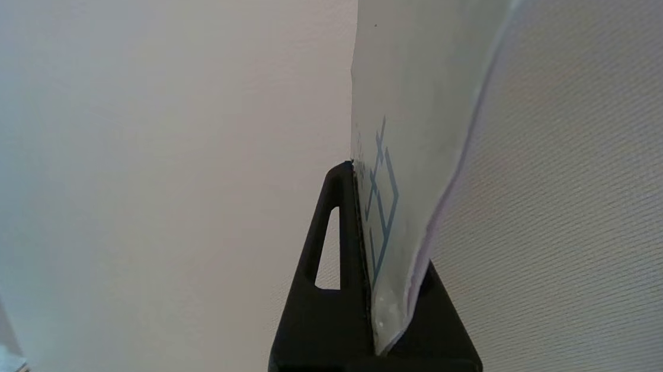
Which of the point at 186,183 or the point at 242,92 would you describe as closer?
the point at 242,92

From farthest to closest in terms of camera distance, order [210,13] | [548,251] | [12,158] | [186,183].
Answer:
[12,158] > [186,183] > [210,13] > [548,251]

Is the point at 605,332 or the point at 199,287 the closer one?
the point at 605,332

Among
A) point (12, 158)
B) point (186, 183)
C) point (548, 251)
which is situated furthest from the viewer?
point (12, 158)

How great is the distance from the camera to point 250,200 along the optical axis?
8.46 inches

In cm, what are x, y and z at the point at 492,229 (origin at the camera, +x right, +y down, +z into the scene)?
(6.0, 1.7, 14.5)

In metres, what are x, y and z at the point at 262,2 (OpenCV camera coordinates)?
(-0.030, -0.079, 0.165)

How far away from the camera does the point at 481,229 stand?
0.483 ft

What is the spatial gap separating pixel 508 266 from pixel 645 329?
1.84 inches

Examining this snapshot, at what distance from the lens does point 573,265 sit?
13.5 centimetres

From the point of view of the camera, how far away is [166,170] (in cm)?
25.0

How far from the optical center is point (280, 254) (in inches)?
8.55

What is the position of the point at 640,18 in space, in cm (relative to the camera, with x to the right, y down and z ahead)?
(8.1, -4.4, 10.4)

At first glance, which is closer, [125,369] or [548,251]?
[548,251]

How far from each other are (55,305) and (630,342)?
0.649m

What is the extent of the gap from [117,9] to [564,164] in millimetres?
240

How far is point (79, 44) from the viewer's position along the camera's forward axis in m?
0.255

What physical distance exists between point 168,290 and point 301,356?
27.8cm

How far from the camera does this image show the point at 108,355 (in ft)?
1.541

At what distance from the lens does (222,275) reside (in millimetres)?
257

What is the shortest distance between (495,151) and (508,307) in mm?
64

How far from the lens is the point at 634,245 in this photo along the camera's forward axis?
0.123m

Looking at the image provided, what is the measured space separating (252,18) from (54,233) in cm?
39.7
